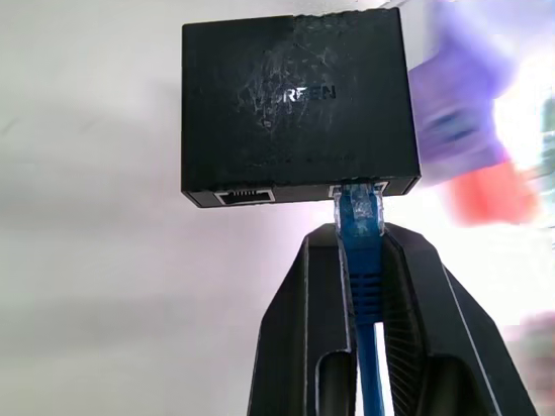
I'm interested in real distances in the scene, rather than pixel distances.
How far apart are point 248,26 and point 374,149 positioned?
4.3 centimetres

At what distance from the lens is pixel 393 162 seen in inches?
3.41

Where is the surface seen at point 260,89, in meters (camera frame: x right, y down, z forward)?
(-0.004, -0.028, 0.093)

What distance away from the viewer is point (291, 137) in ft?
0.299

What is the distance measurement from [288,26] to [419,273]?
0.065m

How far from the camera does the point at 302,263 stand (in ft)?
0.262

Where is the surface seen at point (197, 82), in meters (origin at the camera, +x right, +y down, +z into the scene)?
(-0.019, -0.029, 0.093)

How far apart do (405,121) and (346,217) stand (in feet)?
0.083

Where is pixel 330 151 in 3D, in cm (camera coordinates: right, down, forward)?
(1.2, -1.3, 9.0)

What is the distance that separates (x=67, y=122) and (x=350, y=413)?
0.126 meters

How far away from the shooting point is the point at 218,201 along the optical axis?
9.6 centimetres

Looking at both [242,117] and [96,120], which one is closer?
[242,117]

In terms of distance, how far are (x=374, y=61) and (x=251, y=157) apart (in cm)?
3.6

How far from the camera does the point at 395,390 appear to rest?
7.2 centimetres

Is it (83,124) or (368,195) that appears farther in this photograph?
(83,124)

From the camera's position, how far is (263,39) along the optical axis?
0.095 meters

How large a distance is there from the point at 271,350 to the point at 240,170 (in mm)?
41

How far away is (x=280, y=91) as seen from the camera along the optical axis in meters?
0.093

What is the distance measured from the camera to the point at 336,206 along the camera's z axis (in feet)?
0.305

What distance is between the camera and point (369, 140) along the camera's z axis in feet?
0.292

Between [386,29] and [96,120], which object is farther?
[96,120]
